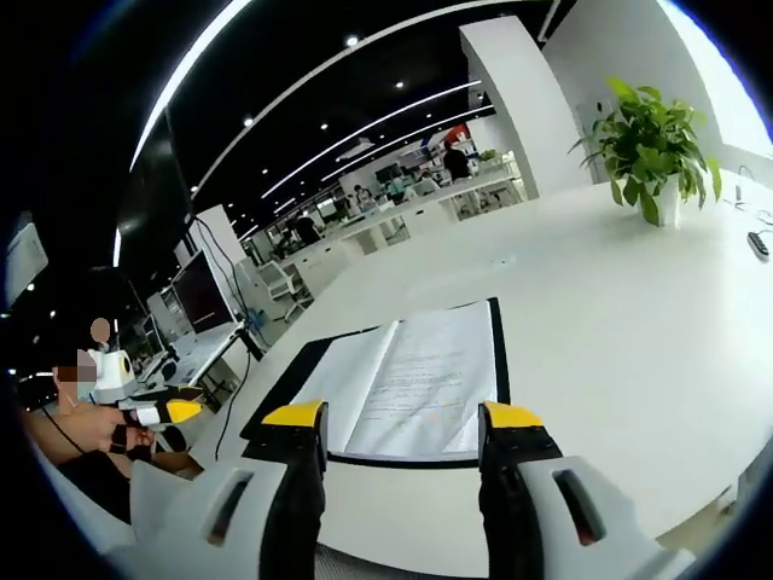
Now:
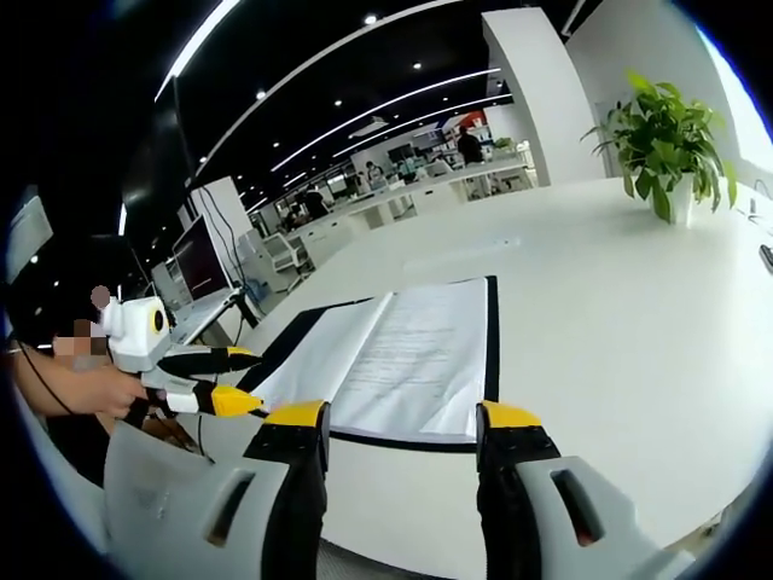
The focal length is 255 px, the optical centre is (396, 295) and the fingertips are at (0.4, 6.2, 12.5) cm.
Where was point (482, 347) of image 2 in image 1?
[491, 368]
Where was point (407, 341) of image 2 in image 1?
[420, 368]
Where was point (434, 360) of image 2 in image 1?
[448, 384]
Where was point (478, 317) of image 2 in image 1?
[485, 339]
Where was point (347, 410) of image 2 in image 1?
[370, 438]
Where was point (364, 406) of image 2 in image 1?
[386, 434]
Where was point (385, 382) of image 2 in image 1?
[404, 409]
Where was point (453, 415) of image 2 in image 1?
[472, 434]
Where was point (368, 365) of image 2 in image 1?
[385, 394]
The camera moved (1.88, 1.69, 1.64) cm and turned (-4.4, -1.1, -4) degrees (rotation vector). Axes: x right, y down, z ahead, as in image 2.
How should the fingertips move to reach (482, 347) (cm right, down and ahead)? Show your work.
Same point in image 1: (491, 368)
Lens distortion: small
With the camera's turn undone = (491, 368) rotated by (4.4, 1.1, 4) degrees = (490, 354)
Disparity in x = 490 − 482 = 8 px, too small to triangulate
Depth ≈ 28.9 cm
Right of the camera ≈ 10.3 cm
Down from the camera ≈ 6.2 cm
Offset = (right, down, depth) − fingertips = (10.3, 6.2, 28.9) − (0.4, 6.2, 12.5) = (9.9, 0.0, 16.4) cm
If I closed now, would that point be between the fingertips? no
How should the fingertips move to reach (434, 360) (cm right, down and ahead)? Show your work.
Same point in image 1: (448, 384)
Lens distortion: too large to triangulate
Depth ≈ 30.0 cm
Right of the camera ≈ 4.6 cm
Down from the camera ≈ 7.9 cm
Offset = (right, down, depth) − fingertips = (4.6, 7.9, 30.0) − (0.4, 6.2, 12.5) = (4.2, 1.7, 17.5) cm
If I closed now, would that point be between the fingertips? no
